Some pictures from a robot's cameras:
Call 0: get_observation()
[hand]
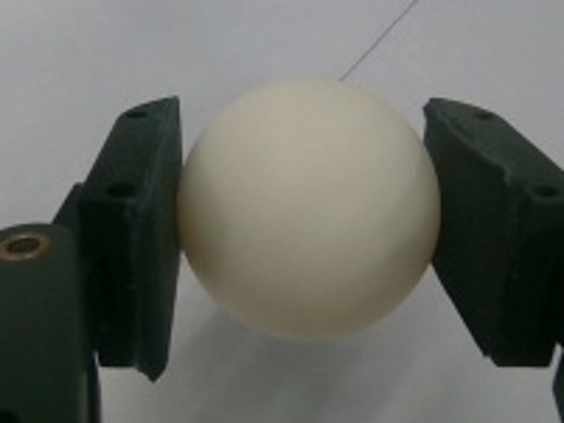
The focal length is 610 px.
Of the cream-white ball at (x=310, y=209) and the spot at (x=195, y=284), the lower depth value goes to the cream-white ball at (x=310, y=209).
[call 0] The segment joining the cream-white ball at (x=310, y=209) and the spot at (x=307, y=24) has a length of 93 mm.
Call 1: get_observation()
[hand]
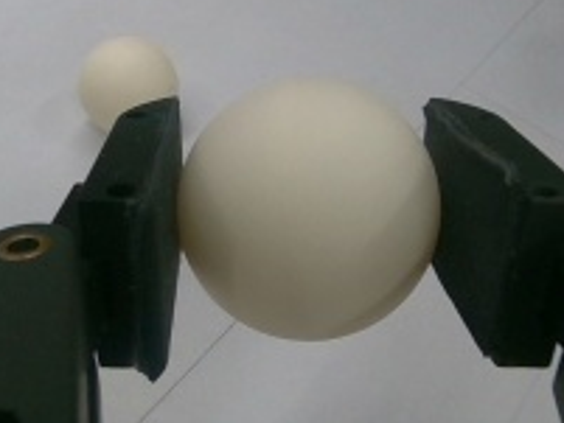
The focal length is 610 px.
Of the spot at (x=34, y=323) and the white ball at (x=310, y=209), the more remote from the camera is the white ball at (x=310, y=209).
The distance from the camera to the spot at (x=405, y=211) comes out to 99 mm.
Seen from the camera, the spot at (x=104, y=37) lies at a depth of 290 mm.
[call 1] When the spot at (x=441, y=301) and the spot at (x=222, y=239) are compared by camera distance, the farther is the spot at (x=441, y=301).
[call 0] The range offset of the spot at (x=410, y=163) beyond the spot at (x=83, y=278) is 20 mm.
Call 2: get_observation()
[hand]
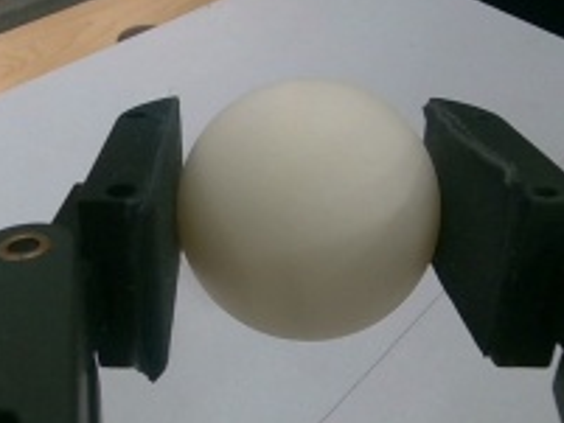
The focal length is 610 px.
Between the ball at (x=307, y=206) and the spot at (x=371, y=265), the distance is 14 mm.
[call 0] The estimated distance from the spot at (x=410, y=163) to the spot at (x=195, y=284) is 61 mm.
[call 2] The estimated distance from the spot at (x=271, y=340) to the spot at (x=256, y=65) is 235 mm.
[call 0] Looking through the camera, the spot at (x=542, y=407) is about 133 mm away.
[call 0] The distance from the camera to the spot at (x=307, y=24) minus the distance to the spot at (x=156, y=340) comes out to 77 mm.
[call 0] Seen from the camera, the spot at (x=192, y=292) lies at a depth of 136 mm.
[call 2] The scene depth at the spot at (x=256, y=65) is 454 mm.
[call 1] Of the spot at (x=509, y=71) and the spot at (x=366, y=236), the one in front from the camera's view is the spot at (x=366, y=236).
